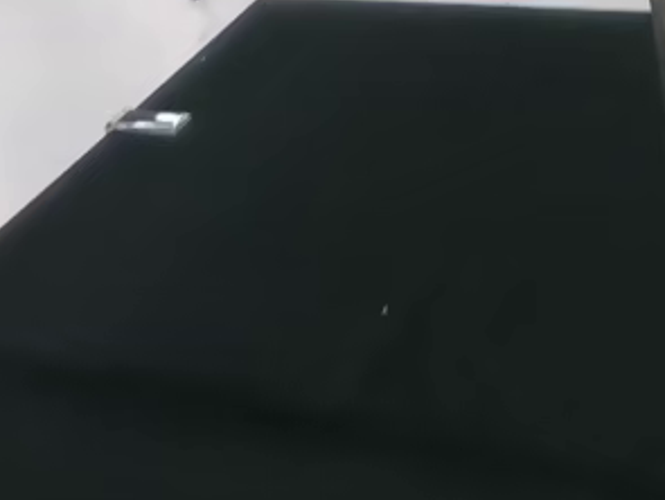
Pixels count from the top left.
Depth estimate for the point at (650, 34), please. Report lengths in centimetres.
The depth is 71.9 centimetres.
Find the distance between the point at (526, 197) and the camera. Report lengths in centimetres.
Approximately 62.1 centimetres.
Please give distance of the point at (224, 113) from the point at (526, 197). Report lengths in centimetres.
Approximately 19.7 centimetres.
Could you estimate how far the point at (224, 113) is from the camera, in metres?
The depth is 0.743 metres.
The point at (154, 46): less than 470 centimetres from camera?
yes
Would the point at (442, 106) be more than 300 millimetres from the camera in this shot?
yes
